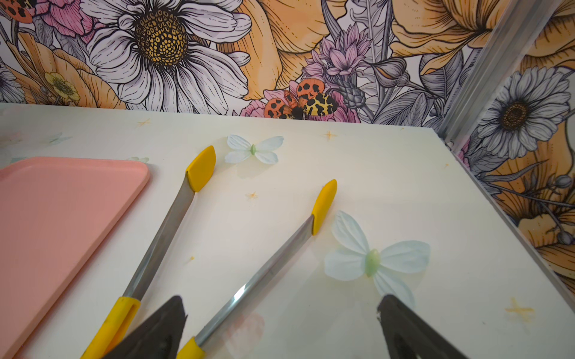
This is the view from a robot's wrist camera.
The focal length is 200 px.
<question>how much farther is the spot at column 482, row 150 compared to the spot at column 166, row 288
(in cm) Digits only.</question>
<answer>16.8</answer>
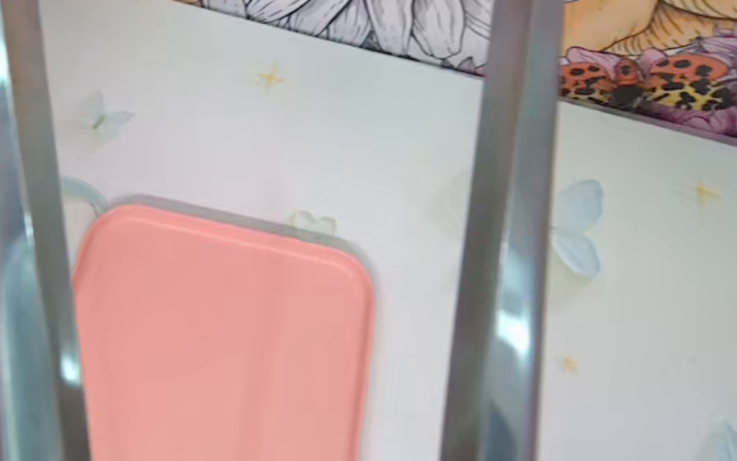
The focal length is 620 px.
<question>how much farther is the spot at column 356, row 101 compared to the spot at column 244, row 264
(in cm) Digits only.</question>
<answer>8.3</answer>
